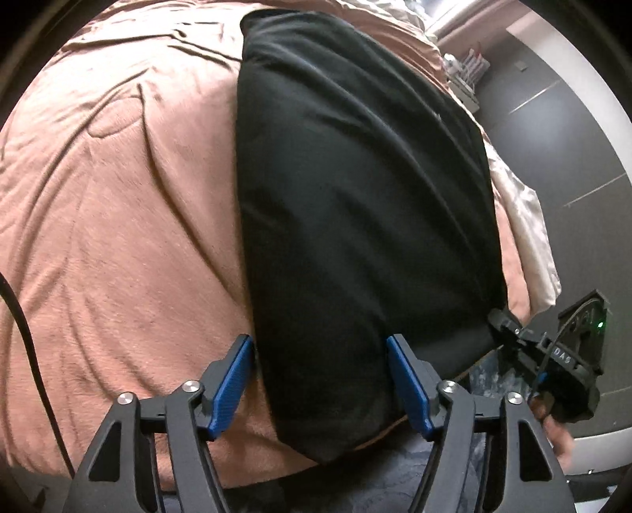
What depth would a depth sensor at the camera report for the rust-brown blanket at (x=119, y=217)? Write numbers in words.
Eleven centimetres.
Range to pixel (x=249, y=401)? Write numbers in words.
Eleven centimetres.
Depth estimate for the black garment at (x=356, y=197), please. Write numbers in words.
Thirteen centimetres.
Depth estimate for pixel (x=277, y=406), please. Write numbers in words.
Eleven centimetres.
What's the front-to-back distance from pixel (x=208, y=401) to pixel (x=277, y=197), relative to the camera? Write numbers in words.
Five centimetres.
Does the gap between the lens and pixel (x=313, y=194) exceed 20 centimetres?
Nope.
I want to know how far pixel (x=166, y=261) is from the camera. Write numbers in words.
Twelve centimetres.
